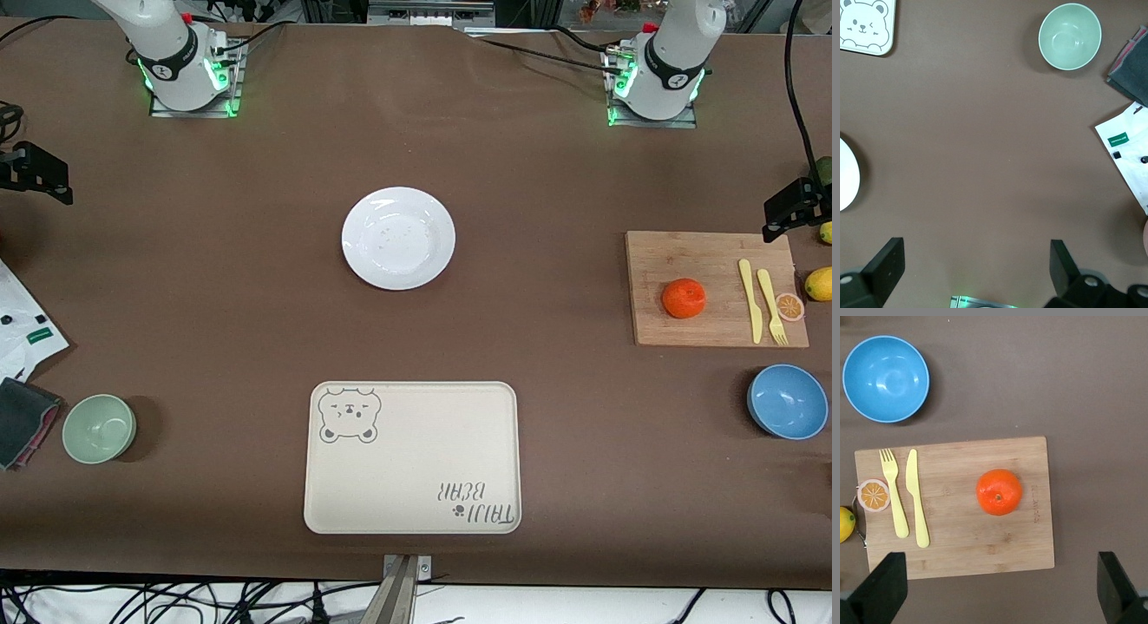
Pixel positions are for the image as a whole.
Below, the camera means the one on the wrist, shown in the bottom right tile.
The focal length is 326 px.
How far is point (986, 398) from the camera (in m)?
0.56
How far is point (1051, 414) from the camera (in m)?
0.57
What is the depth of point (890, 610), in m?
0.13
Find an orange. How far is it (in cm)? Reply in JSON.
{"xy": [999, 492], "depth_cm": 50.5}
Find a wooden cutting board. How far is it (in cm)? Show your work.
Position in the image: (961, 542)
Opposite edges: (860, 516), (1050, 501)
Size in pixels = sqrt((1050 - 860)^2 + (516 - 501)^2) = 191 px
True size ≈ 33.7 cm
Distance from the camera = focal length * true size / size in pixels = 326 * 33.7 / 191 = 57.5 cm
